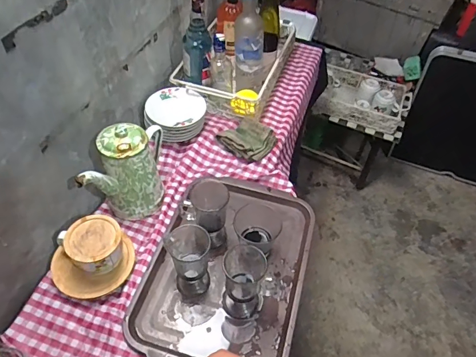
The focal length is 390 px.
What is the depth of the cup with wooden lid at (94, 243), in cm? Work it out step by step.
Edges: (57, 243), (121, 243)
True size: about 12.4 cm
Size in pixels = 121 - 57 = 64 px
Distance from the camera = focal length * true size / size in pixels = 390 * 12.4 / 64 = 75.6 cm
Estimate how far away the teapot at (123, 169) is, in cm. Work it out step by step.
Edges: (121, 122), (121, 219)
True size: about 20.7 cm
Size in pixels = 219 - 122 = 97 px
Distance from the camera = focal length * true size / size in pixels = 390 * 20.7 / 97 = 83.2 cm
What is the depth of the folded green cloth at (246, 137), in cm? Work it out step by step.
Edges: (224, 130), (258, 161)
True size: about 11.9 cm
Size in pixels = sqrt((258 - 224)^2 + (161 - 130)^2) = 46 px
Distance from the camera = focal length * true size / size in pixels = 390 * 11.9 / 46 = 100.9 cm
